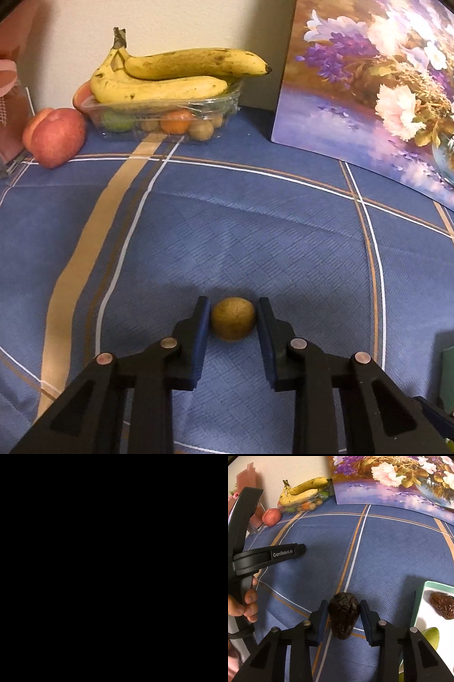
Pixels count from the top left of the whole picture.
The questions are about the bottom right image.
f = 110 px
the dark wrinkly date at (343, 615) depth estimate: 102mm.
depth reading for the spot at pixel (366, 498): 243mm.
nearest pick (the spot at pixel (273, 594), the spot at pixel (376, 490)): The spot at pixel (273, 594).
how much farther the spot at pixel (320, 547) is than the spot at pixel (350, 618): 93mm.
measured depth of the spot at pixel (405, 529): 176mm.
lens-to-spot at pixel (360, 603) distance: 110mm.
